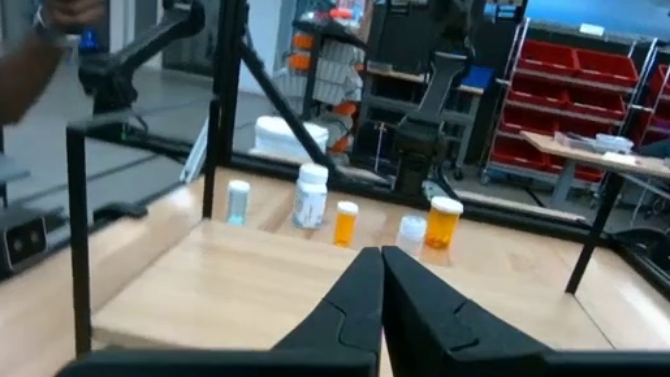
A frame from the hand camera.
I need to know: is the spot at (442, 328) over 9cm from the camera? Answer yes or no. No.
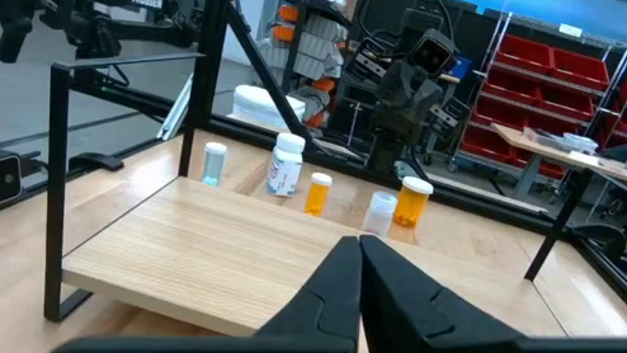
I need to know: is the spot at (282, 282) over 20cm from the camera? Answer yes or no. Yes.
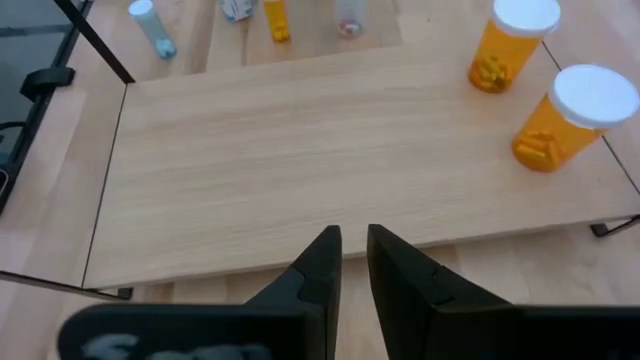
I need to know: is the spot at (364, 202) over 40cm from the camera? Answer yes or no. No.
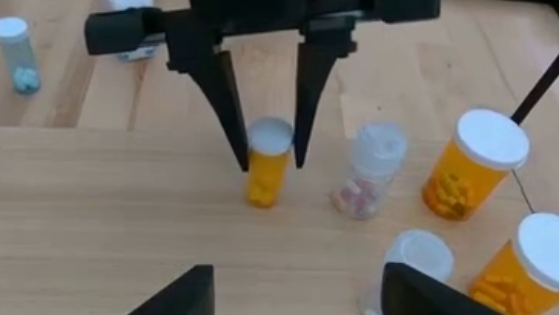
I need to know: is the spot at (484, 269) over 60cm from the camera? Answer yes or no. No.
